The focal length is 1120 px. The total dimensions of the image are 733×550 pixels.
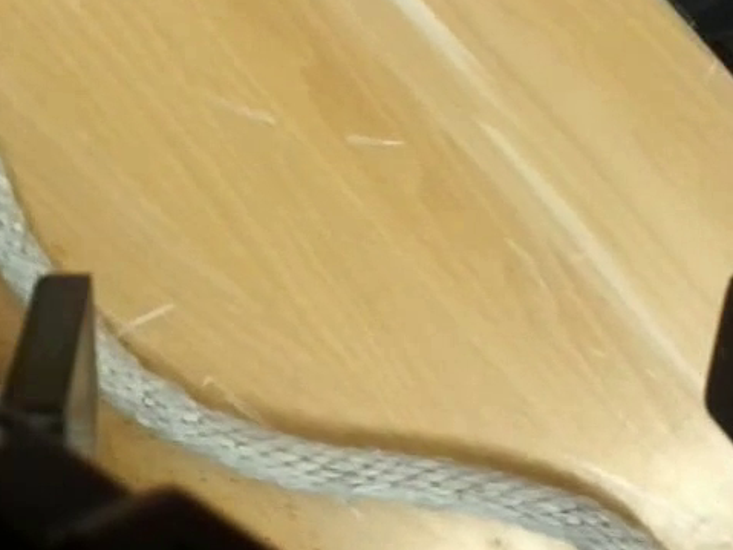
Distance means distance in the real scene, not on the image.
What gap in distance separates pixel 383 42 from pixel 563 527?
0.176 meters

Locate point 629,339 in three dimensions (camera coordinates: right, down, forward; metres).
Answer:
(0.087, 0.022, 0.393)

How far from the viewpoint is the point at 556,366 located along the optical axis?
39.4 centimetres

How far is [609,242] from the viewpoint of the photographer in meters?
0.383

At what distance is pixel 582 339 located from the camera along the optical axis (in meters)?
0.392

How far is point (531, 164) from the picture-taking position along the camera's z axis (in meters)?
0.374

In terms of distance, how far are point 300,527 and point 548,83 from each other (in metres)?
0.177

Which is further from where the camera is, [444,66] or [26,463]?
[444,66]

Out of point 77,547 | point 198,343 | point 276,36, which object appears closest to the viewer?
point 77,547

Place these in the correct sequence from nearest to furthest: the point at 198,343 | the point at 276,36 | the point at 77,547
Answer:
the point at 77,547 < the point at 276,36 < the point at 198,343

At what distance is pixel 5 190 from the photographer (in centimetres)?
35.6

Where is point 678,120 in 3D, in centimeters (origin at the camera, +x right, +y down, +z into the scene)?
(9.7, -4.9, 37.3)

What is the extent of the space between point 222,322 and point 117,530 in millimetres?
296

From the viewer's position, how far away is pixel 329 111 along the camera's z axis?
365mm

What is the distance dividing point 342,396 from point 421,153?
0.088 meters

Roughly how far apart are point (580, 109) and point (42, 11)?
0.574 ft

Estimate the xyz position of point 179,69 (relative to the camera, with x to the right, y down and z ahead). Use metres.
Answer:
(-0.060, -0.066, 0.358)

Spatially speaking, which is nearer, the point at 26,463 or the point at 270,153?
the point at 26,463

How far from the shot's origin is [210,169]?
36.8cm

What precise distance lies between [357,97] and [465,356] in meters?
0.096

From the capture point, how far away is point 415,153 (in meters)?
0.371

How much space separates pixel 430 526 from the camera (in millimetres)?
410
